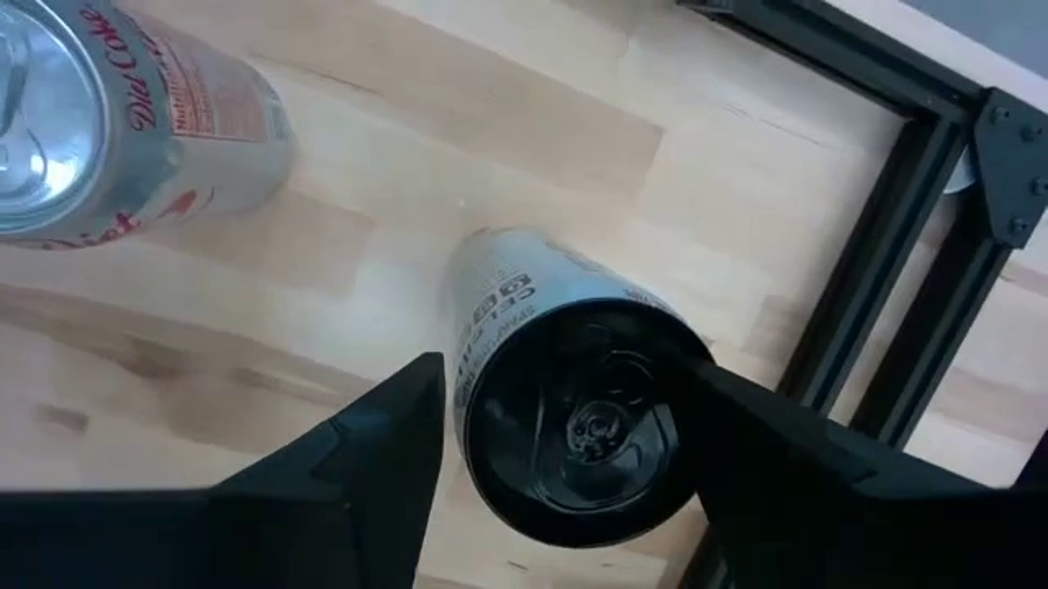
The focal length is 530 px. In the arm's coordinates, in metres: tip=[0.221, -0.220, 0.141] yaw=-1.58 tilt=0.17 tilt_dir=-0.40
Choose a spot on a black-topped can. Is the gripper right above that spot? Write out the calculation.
Black-topped can: pixel (577, 352)
Spot straight below the gripper: (572, 379)
Gap right in the picture ≈ 0.001 m
Gap up in the picture ≈ 0.007 m
Picture right, in the arm's axes = (cos(yaw), sin(yaw)) = (cos(-1.58), sin(-1.58)) = (-0.009, -1.000)
Picture up, in the arm's axes = (-sin(yaw), cos(yaw)) = (1.000, -0.009)
Move = gap right × picture right + gap up × picture up = 0.001 × (-0.009, -1.000) + 0.007 × (1.000, -0.009) = (0.007, -0.001) m
Goal = tip + move = (0.221, -0.220) + (0.007, -0.001) = (0.228, -0.221) m
Distance to move = √(0.007² + (-0.001)²) = 0.007 m
Lined up (within 0.02 m)? 0.007 < 0.02, so yes
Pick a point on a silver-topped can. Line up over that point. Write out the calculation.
Silver-topped can: pixel (148, 136)
Spot straight below the gripper: (572, 379)
Gap right in the picture ≈ -0.095 m
Gap up in the picture ≈ 0.050 m
Picture right, in the arm's axes = (cos(yaw), sin(yaw)) = (cos(-1.58), sin(-1.58)) = (-0.009, -1.000)
Picture up, in the arm's axes = (-sin(yaw), cos(yaw)) = (1.000, -0.009)
Move = gap right × picture right + gap up × picture up = -0.095 × (-0.009, -1.000) + 0.050 × (1.000, -0.009) = (0.051, 0.095) m
Goal = tip + move = (0.221, -0.220) + (0.051, 0.095) = (0.272, -0.125) m
Distance to move = √(0.051² + 0.095²) = 0.108 m
Lined up before the move (within 0.02 m)? 0.108 ≥ 0.02, so no
